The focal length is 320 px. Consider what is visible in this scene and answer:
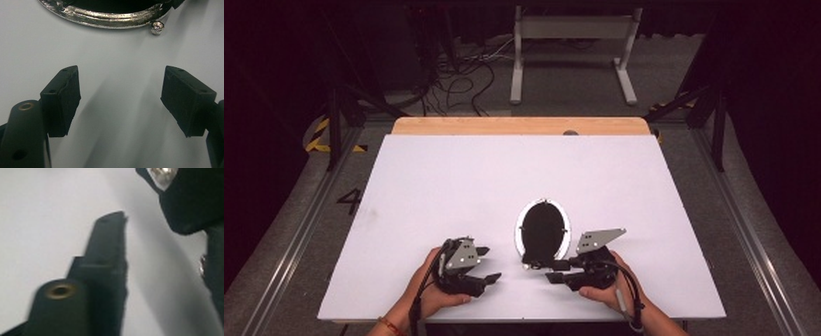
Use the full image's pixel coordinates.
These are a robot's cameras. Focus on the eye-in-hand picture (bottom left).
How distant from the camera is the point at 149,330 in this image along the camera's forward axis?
0.12 m

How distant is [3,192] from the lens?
19.1cm

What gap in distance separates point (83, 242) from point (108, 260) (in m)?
0.08

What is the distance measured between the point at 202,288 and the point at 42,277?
0.238 ft

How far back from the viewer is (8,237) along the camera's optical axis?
0.17 m

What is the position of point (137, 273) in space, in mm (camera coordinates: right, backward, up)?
(11, -135, -9)

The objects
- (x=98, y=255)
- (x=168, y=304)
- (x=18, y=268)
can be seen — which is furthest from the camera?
(x=18, y=268)

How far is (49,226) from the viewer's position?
165 mm

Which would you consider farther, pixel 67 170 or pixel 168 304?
pixel 67 170

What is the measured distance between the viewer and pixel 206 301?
119 mm

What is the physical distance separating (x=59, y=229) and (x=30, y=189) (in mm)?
39

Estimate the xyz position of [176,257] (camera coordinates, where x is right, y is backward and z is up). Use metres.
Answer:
(0.027, -0.131, -0.002)

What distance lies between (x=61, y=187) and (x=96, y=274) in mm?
112

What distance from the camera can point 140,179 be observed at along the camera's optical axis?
0.16 m

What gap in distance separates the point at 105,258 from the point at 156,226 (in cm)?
7.0

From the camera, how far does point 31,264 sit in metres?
0.16

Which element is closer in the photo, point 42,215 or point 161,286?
point 161,286

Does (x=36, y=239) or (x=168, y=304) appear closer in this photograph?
(x=168, y=304)

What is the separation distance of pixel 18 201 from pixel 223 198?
0.419 feet

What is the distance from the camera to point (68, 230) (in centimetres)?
15.9

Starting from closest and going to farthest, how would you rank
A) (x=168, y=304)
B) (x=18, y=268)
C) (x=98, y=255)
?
(x=98, y=255), (x=168, y=304), (x=18, y=268)

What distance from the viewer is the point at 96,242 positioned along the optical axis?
0.08 meters

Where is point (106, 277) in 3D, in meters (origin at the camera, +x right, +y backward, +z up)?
(-0.001, -0.073, -0.006)
